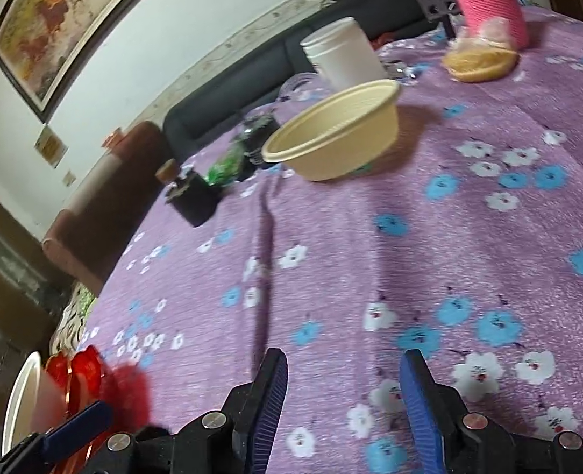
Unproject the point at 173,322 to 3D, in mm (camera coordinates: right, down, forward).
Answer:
(-122, 83, 315)

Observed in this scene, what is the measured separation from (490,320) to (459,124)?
0.19 metres

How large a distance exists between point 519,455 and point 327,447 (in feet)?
0.36

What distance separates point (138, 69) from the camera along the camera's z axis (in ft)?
5.30

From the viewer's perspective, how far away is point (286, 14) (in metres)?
1.36

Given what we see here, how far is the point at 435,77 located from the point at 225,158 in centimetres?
30.8

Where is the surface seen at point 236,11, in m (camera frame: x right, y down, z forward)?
(-0.321, -1.139, 1.371)

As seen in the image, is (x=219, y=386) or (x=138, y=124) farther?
(x=138, y=124)

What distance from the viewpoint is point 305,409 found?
0.17 meters

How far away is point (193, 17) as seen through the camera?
4.597ft

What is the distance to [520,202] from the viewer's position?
16.7cm

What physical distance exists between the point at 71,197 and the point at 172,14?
104.5cm

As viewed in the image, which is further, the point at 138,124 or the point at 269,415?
the point at 138,124

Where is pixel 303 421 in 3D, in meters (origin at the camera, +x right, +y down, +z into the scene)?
(0.004, 0.100, 0.161)

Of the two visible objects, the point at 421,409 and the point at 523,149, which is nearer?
the point at 421,409

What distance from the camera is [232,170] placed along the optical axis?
0.47 metres

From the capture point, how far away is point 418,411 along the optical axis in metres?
0.08

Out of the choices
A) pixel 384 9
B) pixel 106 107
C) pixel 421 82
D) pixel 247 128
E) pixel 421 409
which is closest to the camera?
pixel 421 409

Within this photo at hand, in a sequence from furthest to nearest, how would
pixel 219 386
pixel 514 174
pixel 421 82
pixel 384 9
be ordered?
1. pixel 384 9
2. pixel 421 82
3. pixel 219 386
4. pixel 514 174

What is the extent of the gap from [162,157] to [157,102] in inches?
13.93

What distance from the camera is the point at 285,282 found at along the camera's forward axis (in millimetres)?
249

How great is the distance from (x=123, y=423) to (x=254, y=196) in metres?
0.28

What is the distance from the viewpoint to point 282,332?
0.22 meters
